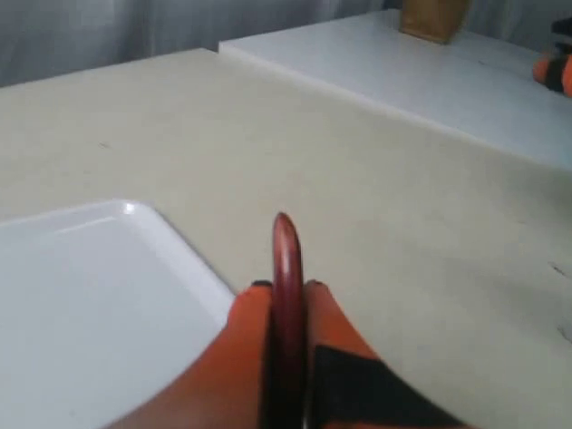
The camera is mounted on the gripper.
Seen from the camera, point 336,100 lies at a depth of 753 mm.
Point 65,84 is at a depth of 573 mm.
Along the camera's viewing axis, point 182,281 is 326 mm out.
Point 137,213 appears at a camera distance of 370 mm.
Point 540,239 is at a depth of 489 mm.
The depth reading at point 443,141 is 693 mm.
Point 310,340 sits 89 mm from the camera.
